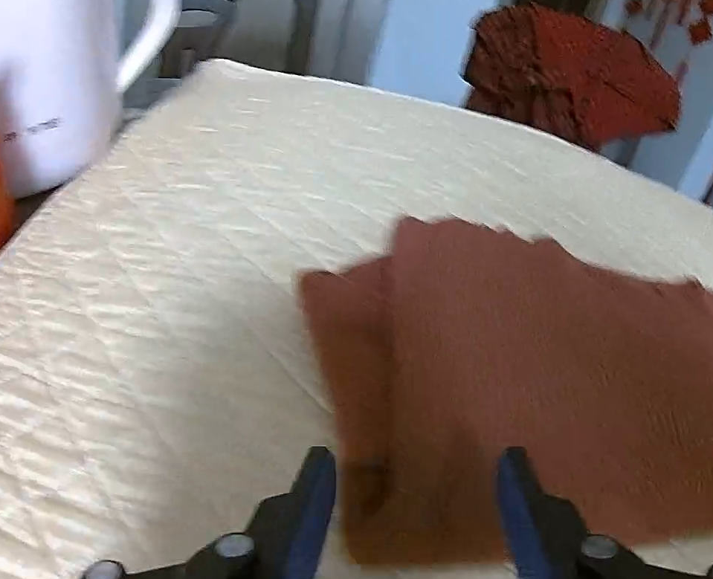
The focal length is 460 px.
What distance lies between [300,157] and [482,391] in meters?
0.243

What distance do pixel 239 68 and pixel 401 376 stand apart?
0.498 meters

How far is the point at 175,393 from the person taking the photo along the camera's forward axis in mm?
165

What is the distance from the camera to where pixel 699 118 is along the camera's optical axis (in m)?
1.766

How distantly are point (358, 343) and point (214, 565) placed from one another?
121mm

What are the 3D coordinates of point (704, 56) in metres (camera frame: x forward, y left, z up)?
(1.691, -1.794, 1.346)

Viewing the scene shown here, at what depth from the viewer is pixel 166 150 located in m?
0.326

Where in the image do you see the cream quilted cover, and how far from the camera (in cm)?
(138, 303), 19.9 cm

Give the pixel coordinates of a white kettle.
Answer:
(49, 50)

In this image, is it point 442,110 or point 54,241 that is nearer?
point 54,241

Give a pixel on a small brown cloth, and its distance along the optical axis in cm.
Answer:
[569,392], 18.2 cm

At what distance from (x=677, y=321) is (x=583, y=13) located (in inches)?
146.43

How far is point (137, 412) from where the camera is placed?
0.155 m

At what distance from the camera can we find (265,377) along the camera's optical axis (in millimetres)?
179

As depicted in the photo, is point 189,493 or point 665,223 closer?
point 189,493

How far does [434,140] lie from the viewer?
435 millimetres

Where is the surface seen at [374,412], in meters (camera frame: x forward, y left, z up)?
(0.160, -0.006, -0.044)

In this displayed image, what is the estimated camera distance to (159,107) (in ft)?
1.305

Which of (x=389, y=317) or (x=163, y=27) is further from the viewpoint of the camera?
(x=163, y=27)

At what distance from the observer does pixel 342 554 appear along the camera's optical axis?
127mm
